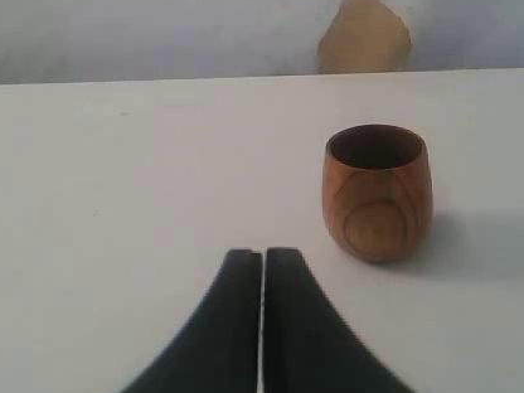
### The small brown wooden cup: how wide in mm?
70 mm

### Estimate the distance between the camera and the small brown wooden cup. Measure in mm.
387 mm

